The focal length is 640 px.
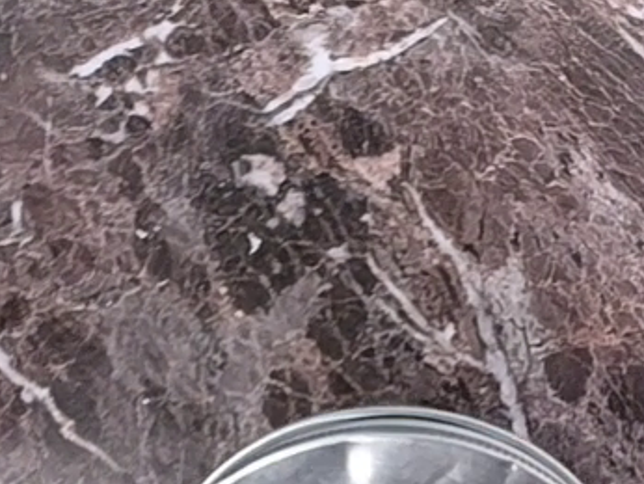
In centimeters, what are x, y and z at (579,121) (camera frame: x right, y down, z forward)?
(8.5, -4.2, 19.9)

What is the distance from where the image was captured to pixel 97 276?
0.19 meters

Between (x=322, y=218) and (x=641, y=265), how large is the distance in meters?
0.10

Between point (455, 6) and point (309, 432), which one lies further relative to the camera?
point (455, 6)

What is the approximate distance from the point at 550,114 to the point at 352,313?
93 millimetres

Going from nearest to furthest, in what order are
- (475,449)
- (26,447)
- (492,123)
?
(475,449) < (26,447) < (492,123)

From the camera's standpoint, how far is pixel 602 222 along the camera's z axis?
0.623 ft

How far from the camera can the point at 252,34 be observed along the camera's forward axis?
0.21m

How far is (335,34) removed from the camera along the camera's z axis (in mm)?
208

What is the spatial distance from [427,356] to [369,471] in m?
0.10

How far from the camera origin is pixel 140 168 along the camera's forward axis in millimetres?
197

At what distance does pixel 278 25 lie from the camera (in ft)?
0.69

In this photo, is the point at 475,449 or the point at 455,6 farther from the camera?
the point at 455,6

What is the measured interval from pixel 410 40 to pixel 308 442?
0.16 m

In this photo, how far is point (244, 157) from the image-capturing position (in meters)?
0.20

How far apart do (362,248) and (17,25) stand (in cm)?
15.5

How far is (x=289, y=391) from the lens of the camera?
17.9cm

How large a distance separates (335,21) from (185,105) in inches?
2.27

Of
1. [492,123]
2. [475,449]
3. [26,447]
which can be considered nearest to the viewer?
[475,449]

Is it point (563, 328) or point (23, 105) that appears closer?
point (563, 328)

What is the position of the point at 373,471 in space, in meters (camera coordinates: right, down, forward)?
(0.007, 0.031, 0.084)

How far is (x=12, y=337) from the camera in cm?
18.5

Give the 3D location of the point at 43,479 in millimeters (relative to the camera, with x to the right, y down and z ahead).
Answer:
(-86, 69, 173)
